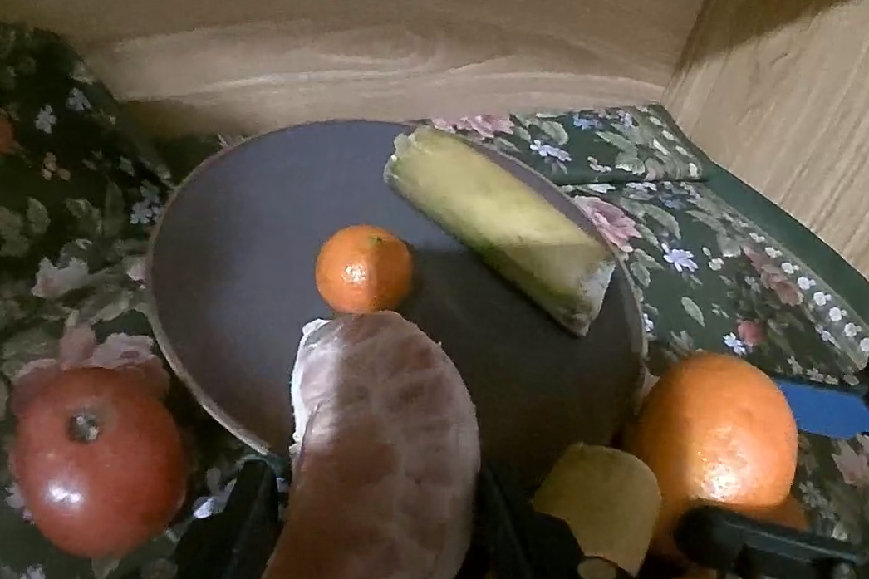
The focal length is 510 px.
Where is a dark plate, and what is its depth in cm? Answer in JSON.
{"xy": [238, 240], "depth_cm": 18.8}
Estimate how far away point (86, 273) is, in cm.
18.4
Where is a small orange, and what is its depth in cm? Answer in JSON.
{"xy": [362, 270], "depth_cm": 16.5}
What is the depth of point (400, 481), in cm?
11.0
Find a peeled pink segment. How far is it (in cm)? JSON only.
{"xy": [376, 536], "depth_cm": 10.4}
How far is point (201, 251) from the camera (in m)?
0.18
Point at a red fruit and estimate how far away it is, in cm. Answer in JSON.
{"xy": [99, 453], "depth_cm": 10.0}
